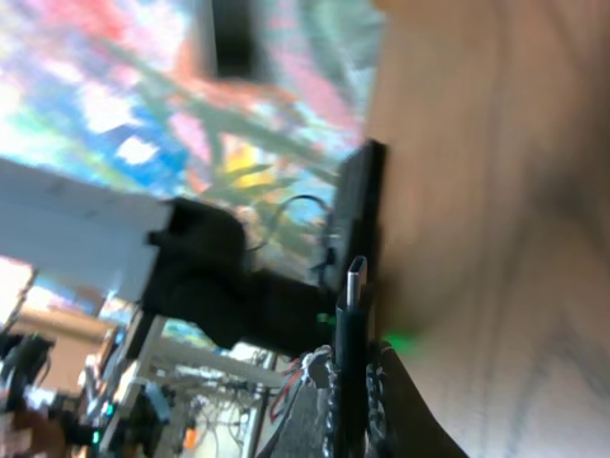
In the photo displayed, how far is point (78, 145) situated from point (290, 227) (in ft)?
2.243

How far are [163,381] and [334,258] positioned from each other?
1141 millimetres

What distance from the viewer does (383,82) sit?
0.530 meters

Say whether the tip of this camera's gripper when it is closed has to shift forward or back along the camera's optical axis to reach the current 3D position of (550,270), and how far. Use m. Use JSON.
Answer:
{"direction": "forward", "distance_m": 0.109}

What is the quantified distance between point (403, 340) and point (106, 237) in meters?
0.210

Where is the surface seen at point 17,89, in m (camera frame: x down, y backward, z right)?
(-0.359, -1.121, -0.737)

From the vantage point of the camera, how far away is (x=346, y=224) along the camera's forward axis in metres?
0.390

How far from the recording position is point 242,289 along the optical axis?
307mm

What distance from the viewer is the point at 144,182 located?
4.517 feet

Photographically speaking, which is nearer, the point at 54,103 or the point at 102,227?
the point at 102,227

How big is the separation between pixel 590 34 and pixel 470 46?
135 mm

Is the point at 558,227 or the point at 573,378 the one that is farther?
the point at 558,227

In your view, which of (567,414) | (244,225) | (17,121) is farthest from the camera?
(17,121)

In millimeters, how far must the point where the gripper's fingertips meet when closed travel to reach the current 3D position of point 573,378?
139

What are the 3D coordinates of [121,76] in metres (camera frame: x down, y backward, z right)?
(-0.354, -0.994, -0.424)

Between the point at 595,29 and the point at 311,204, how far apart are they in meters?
1.051

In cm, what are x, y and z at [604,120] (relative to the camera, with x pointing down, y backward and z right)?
(-5.9, -21.0, 16.4)

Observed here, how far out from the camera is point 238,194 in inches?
51.92

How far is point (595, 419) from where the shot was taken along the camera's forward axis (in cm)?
15.8

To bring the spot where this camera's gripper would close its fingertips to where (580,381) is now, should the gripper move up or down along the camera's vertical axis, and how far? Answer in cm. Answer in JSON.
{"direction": "down", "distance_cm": 3.2}

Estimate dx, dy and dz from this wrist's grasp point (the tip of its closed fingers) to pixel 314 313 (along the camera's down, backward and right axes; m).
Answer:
(0.034, -0.240, 0.000)

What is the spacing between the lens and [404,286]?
312 millimetres

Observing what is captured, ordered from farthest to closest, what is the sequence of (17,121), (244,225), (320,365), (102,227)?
(17,121), (244,225), (102,227), (320,365)

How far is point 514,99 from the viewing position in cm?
28.3

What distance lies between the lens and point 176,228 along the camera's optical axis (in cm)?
30.0

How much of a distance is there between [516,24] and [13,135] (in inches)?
57.16
